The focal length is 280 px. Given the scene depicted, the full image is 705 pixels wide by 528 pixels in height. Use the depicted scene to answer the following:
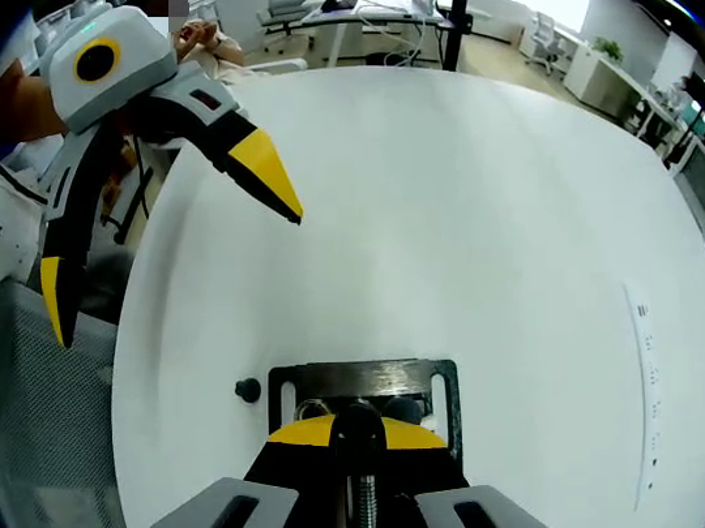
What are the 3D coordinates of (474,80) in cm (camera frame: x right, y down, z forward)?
(23.3, -35.9, 41.1)

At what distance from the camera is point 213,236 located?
0.253 m

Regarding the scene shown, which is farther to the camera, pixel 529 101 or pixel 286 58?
pixel 286 58

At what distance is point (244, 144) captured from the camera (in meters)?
0.114

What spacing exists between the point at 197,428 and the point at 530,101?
69.4cm

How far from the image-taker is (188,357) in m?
0.197

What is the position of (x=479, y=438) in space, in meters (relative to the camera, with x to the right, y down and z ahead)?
(0.097, 0.130, 0.163)

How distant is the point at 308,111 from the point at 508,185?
0.280 metres

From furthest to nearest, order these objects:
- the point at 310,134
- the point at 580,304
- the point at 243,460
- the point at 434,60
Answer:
the point at 434,60 → the point at 310,134 → the point at 580,304 → the point at 243,460

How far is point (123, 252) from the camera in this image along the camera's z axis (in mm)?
318

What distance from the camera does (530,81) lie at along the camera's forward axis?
199.0 cm

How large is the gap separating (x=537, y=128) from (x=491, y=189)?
0.220m

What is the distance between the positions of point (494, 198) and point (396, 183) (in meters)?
0.108

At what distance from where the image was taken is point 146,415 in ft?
0.560

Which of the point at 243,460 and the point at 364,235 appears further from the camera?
the point at 364,235

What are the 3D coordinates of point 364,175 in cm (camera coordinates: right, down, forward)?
(1.3, -9.4, 28.2)

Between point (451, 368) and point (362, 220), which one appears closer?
point (451, 368)

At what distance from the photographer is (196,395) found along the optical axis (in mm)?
182

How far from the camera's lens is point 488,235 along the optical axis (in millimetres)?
244

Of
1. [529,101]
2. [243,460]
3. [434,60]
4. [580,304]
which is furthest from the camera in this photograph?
[434,60]

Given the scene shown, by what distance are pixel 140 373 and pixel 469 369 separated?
29.0 centimetres

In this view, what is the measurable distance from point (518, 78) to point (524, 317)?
306.0 centimetres

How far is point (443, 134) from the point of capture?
317 mm
